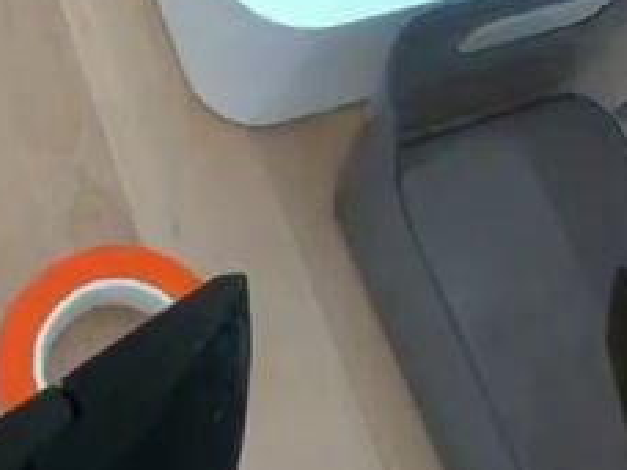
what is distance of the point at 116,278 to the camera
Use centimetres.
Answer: Approx. 24.8 centimetres
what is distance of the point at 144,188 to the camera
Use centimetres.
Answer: Approx. 28.3 centimetres
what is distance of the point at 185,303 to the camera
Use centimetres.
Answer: Approx. 9.6 centimetres
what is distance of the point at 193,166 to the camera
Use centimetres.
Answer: Approx. 29.0 centimetres
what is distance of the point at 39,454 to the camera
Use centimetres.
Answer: Approx. 6.4 centimetres
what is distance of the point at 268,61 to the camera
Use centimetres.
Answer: Approx. 24.4 centimetres
